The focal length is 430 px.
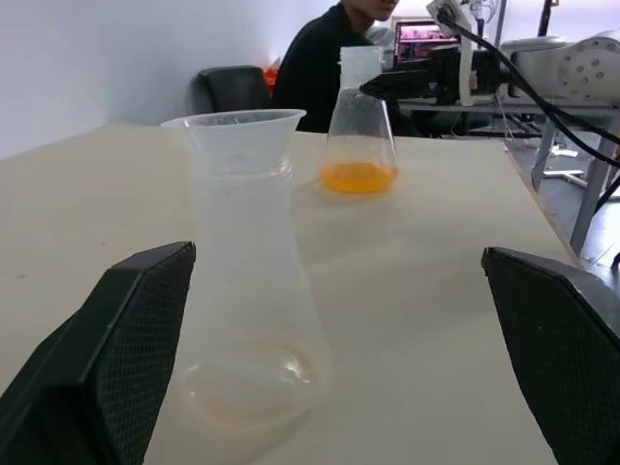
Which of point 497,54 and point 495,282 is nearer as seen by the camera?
point 495,282

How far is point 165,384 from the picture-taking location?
0.081m

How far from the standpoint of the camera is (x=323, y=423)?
8.11 inches

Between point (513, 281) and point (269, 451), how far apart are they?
0.492 feet

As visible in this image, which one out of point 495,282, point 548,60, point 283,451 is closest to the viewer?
point 495,282

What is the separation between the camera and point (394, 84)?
15.38 inches

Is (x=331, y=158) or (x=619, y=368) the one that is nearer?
(x=619, y=368)

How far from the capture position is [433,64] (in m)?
0.387

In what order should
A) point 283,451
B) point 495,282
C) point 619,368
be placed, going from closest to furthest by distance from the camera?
point 619,368, point 495,282, point 283,451

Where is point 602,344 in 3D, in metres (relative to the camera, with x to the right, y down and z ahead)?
(0.043, 0.017, 0.062)

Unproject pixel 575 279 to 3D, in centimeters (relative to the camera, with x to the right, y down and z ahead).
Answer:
(4.5, 0.8, 7.2)

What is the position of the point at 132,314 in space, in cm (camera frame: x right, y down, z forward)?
(-2.7, 1.3, 6.6)

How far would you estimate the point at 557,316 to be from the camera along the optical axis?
2.87 inches

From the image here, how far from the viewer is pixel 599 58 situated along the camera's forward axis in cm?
34.2

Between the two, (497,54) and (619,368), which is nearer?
(619,368)

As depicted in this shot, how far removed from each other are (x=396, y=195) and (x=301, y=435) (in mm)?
337

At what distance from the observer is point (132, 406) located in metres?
0.066

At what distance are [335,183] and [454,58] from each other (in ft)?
0.545

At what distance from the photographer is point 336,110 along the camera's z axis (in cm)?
42.9

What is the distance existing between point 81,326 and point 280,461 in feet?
0.509

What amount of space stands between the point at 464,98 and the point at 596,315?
1.208 ft

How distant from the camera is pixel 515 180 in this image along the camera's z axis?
1.715 feet

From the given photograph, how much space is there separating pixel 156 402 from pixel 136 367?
12 mm
